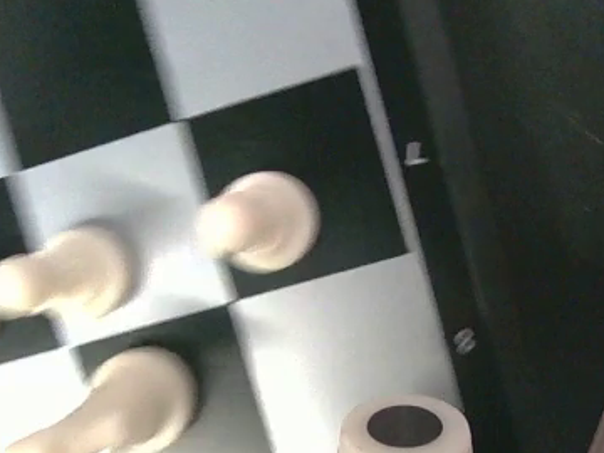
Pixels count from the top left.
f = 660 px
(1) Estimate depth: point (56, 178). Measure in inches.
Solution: Depth: 4.7 in.
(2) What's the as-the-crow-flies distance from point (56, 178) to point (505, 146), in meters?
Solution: 0.079 m or so.
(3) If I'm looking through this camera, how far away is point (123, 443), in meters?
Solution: Depth: 0.096 m.
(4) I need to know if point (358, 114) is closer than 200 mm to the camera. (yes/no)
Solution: yes
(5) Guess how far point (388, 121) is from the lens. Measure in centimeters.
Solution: 10.7 cm from the camera.
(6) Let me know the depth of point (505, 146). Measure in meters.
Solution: The depth is 0.118 m.
